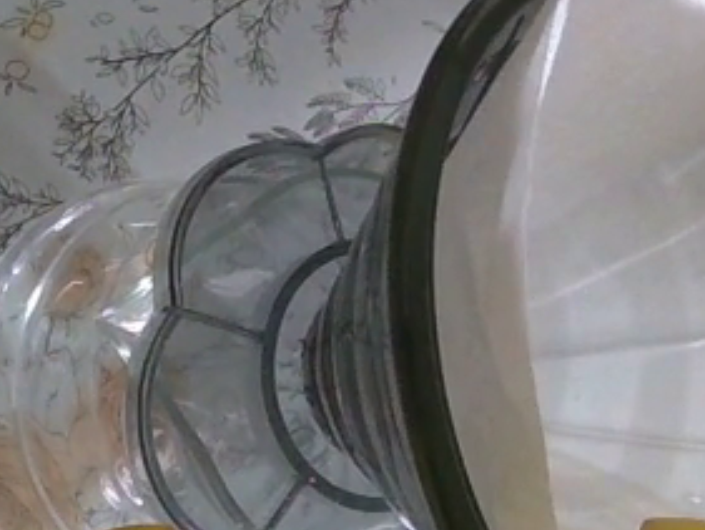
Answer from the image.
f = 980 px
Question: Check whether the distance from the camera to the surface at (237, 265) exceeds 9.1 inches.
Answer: no

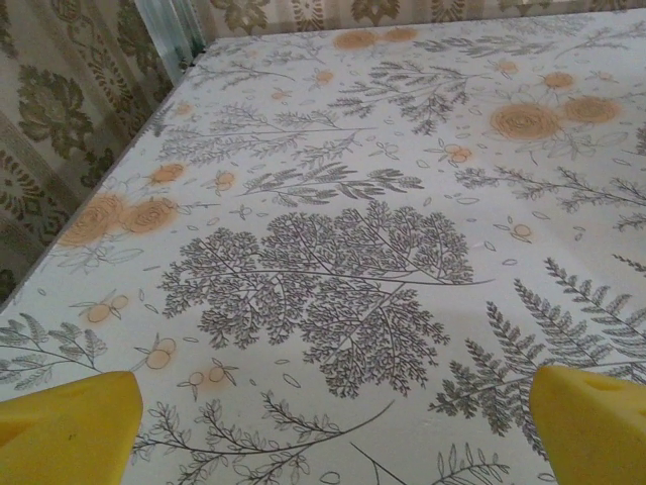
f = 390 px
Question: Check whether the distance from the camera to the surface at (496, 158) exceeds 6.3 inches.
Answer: yes

